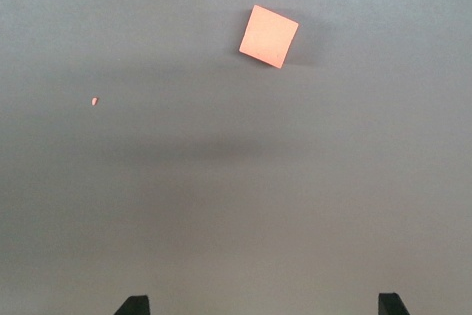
| the orange block located at <269, 36> depth from viewpoint (millimetres) | 492 |
